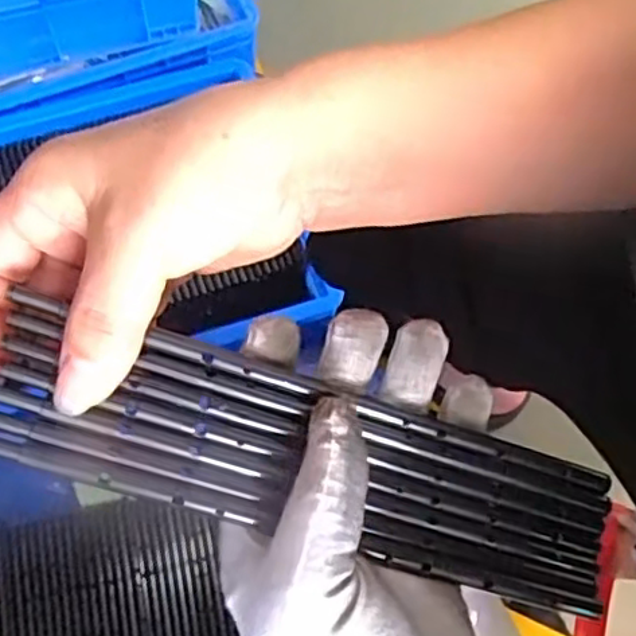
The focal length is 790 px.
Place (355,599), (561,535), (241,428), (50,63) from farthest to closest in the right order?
(50,63) > (561,535) > (241,428) > (355,599)

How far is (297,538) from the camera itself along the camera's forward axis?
0.238m

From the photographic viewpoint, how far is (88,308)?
9.34 inches

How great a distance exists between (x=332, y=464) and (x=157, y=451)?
58mm

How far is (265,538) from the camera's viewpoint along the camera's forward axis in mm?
260

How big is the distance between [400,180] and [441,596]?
0.468 ft

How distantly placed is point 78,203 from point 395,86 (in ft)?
0.357

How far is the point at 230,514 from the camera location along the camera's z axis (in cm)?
25.8

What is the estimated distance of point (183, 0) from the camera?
81.5 centimetres

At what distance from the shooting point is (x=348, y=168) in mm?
266

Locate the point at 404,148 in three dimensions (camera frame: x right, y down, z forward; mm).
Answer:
(29, -58, 268)

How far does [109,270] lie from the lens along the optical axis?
0.769 ft

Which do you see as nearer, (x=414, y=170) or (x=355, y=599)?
(x=355, y=599)

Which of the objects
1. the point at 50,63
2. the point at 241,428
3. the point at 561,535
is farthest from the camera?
the point at 50,63

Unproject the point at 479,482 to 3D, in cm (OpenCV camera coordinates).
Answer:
(5.8, 5.9, 28.8)

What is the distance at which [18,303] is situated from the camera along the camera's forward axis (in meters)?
0.256

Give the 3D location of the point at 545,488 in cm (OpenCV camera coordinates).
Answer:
(8.4, 6.3, 29.3)

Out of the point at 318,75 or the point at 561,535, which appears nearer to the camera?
the point at 318,75

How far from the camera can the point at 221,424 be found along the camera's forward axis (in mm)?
267

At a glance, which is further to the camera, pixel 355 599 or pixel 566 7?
pixel 566 7

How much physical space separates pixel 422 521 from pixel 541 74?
16.5 cm

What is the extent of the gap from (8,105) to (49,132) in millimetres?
49

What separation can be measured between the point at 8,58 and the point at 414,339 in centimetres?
69.5
